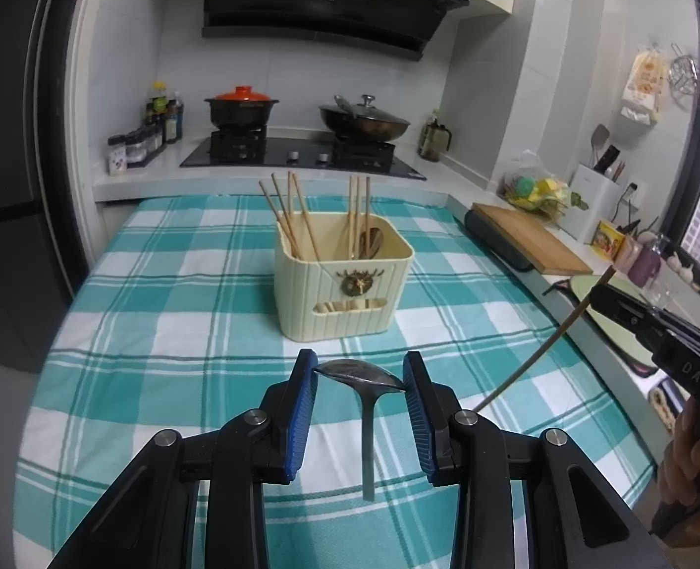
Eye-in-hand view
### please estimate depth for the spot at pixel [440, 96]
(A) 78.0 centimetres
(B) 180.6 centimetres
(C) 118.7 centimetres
(C)

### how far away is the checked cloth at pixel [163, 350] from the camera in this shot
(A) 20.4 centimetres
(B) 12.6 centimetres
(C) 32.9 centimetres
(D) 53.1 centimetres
(C)

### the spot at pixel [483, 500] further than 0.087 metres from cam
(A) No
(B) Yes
(A)

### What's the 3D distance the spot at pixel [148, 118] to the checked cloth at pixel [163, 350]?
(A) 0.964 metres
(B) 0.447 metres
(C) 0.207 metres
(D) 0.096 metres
(A)

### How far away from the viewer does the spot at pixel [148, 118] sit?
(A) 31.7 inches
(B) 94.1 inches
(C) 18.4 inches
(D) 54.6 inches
(A)

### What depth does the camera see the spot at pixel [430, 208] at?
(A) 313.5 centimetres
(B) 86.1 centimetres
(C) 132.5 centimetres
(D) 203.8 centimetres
(B)

